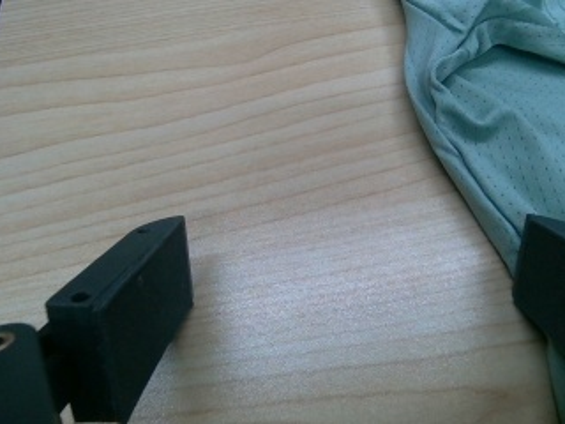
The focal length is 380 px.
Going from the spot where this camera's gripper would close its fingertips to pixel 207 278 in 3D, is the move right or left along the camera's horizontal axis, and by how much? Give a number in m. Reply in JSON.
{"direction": "left", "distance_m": 0.039}

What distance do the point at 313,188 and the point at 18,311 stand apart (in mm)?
86

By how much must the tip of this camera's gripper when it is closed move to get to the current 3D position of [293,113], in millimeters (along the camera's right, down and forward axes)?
(-15, -39, 17)

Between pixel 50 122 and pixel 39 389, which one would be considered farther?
pixel 50 122

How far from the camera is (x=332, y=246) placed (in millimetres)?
106

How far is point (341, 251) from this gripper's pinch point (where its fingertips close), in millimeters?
8

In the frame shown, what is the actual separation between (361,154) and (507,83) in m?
0.059

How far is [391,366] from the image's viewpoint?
0.091 meters

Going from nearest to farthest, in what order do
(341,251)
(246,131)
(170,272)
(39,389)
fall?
(39,389) → (170,272) → (341,251) → (246,131)

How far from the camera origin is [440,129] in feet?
0.385

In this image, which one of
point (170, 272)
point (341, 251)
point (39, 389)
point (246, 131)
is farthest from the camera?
point (246, 131)

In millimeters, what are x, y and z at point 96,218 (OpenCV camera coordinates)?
(-54, 2, 116)

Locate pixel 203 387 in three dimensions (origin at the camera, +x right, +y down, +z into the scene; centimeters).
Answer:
(-1.8, 4.2, 9.2)

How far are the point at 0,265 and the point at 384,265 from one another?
10.6 cm

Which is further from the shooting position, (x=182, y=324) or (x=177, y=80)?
(x=177, y=80)

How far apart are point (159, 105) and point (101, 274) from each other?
0.083m

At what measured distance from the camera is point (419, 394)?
8.7cm

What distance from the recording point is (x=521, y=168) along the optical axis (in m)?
0.109

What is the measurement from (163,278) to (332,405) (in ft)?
0.159

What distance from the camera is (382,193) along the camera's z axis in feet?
0.368

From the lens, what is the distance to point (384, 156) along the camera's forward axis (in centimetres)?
11.8

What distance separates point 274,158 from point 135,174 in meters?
0.044

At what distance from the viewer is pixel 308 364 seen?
0.092 m

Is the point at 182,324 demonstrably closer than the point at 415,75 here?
Yes

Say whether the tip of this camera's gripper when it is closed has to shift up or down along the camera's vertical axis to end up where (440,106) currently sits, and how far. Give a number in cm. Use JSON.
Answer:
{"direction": "up", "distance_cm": 4.0}

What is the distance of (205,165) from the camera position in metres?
0.122

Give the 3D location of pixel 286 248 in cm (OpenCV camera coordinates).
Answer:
(0.2, 1.0, 10.7)
